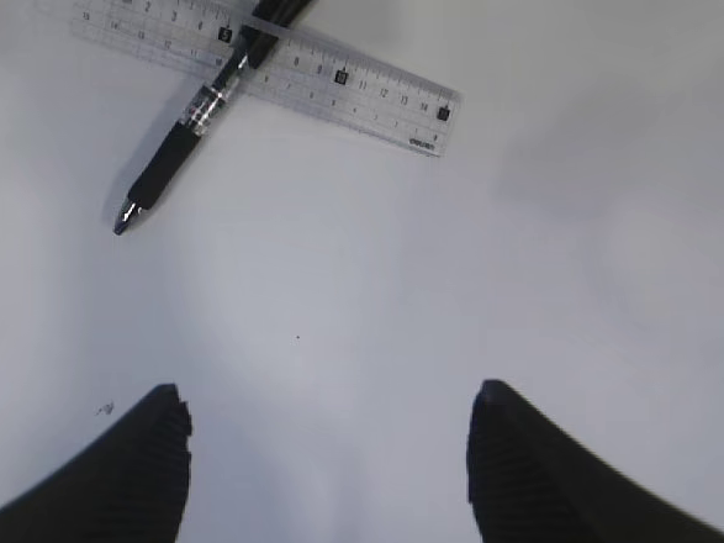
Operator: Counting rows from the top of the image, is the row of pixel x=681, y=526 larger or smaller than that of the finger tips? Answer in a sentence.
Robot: The row number is larger for pixel x=681, y=526.
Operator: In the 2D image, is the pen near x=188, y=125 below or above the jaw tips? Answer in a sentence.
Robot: The pen near x=188, y=125 appears above the jaw tips in the 2D image.
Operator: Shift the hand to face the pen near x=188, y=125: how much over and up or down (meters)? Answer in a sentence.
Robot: The move is 0.053 metres left and 0.025 metres up.
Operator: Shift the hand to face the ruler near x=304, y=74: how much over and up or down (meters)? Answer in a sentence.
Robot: The move is 0.006 metres left and 0.043 metres up.
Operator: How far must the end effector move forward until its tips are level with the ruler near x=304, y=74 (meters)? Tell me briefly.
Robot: About 0.169 metres along the axis.
